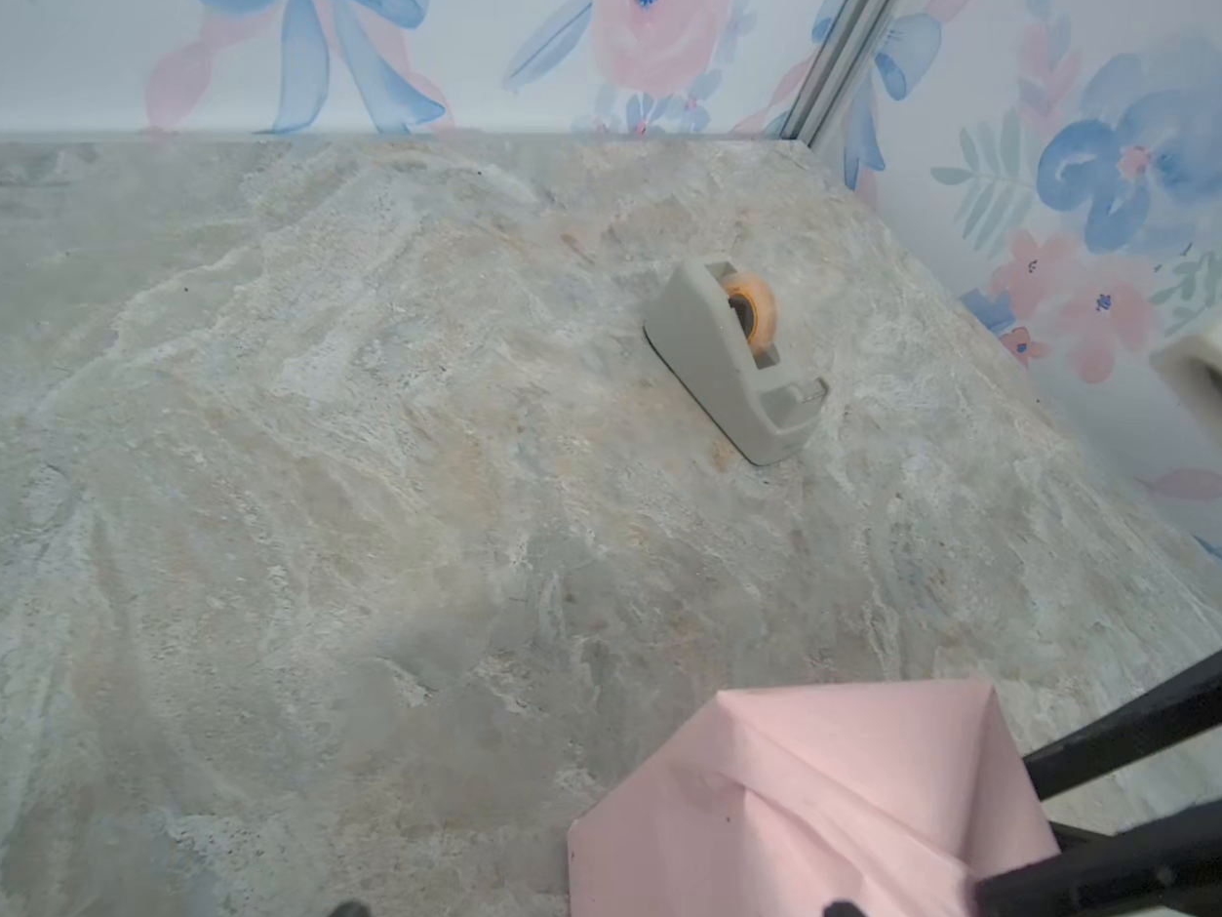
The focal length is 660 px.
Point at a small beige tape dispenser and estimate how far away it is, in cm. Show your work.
Position in the image: (712, 314)
Edges: (673, 271), (808, 434)
Span in the image = sqrt((808 - 673)^2 + (434 - 271)^2) = 212 px
True span: about 12.0 cm
Distance = focal length * true span / span in the image = 660 * 12.0 / 212 = 37.4 cm
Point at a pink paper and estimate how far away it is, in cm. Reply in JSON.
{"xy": [809, 798], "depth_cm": 13.2}
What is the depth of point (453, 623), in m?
0.273
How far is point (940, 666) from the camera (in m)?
0.356
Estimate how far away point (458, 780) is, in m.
0.242
